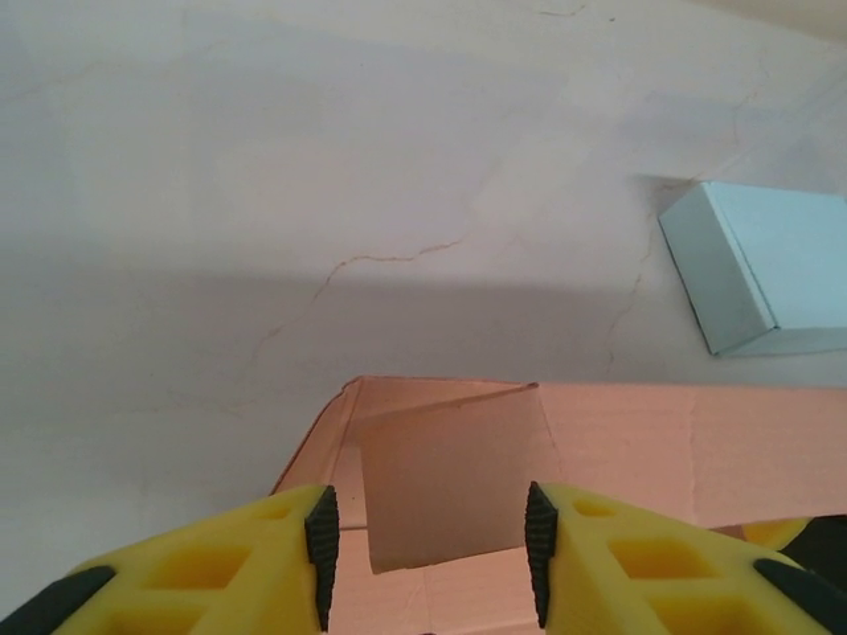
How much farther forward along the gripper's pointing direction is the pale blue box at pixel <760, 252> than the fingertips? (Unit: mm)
230 mm
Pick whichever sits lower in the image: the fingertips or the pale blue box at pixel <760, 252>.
the fingertips
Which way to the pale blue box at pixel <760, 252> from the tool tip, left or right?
right
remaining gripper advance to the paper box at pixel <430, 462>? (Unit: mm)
26 mm
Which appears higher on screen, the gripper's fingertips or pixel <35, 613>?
the gripper's fingertips
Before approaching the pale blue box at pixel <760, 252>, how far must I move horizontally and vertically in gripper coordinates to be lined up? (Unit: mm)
199 mm right, then 27 mm down
